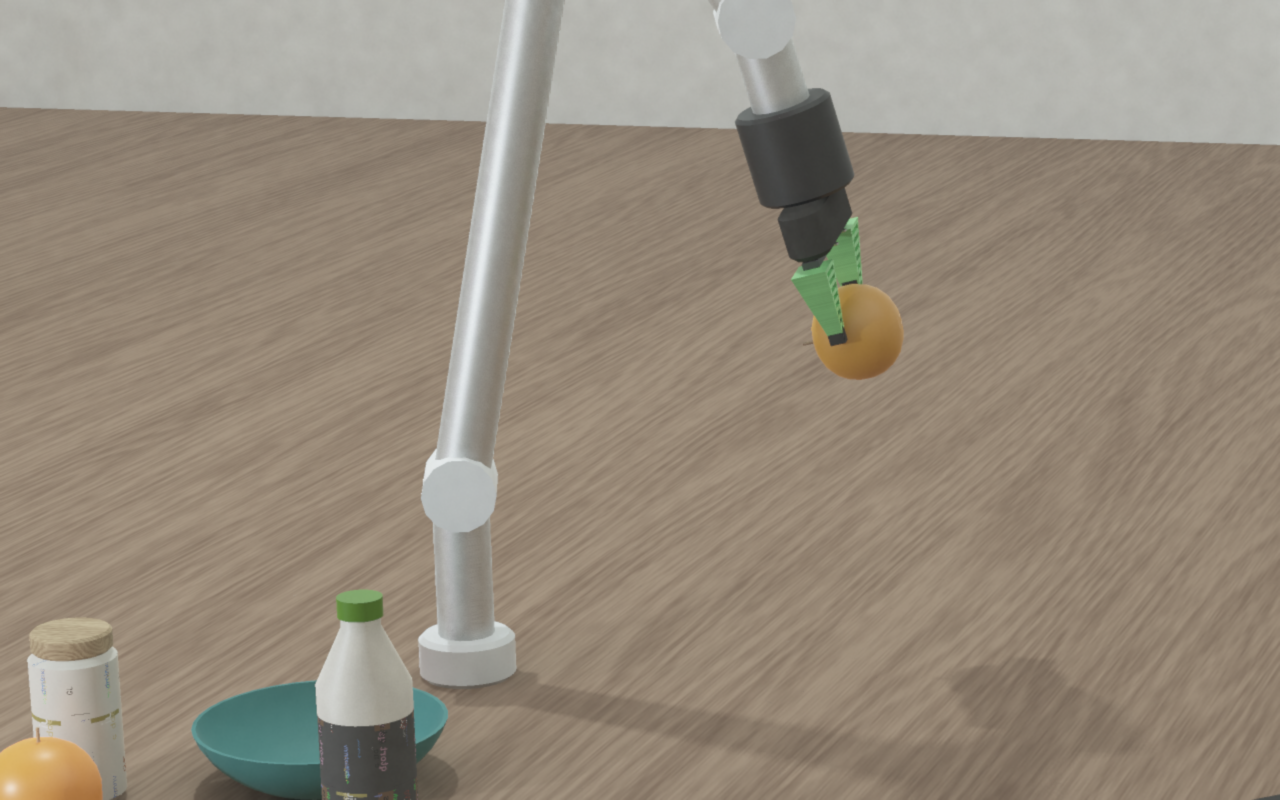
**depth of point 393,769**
203 centimeters

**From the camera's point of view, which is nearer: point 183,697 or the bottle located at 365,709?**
the bottle located at 365,709

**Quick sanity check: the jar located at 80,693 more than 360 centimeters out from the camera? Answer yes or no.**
no

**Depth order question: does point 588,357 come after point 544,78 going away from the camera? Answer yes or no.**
yes

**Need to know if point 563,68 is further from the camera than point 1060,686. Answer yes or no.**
yes

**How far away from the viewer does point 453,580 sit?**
243 centimeters

